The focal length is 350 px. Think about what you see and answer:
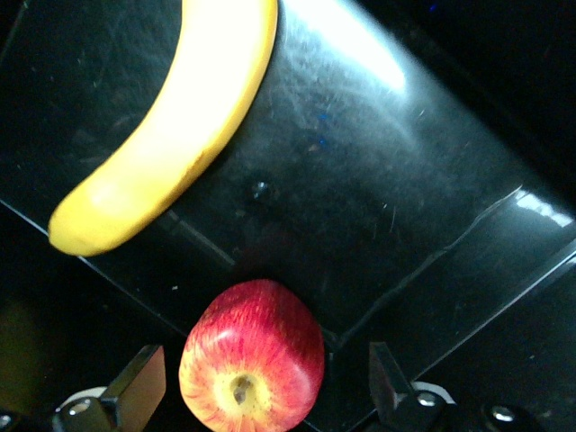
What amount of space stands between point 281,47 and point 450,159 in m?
0.10

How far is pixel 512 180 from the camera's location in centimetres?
17.6

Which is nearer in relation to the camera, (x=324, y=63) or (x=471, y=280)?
(x=324, y=63)

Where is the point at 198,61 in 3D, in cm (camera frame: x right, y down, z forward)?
(-3.7, -6.3, 13.8)

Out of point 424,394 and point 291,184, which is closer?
point 424,394

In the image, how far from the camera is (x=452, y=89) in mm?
165

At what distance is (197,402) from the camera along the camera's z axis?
15.6cm

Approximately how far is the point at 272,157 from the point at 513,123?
0.12m

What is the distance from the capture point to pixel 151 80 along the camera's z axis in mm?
179

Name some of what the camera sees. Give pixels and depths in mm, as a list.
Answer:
- box floor [378,206]: 188 mm

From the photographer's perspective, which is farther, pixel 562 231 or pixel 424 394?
pixel 562 231

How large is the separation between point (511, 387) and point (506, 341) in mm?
24

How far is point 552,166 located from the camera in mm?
170

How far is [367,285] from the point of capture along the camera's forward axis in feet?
0.67

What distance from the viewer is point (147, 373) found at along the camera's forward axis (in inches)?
5.19

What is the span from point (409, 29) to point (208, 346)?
0.17 meters

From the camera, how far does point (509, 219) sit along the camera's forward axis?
0.18 m

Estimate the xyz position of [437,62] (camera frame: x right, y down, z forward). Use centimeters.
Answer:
(6.9, -7.3, 16.1)
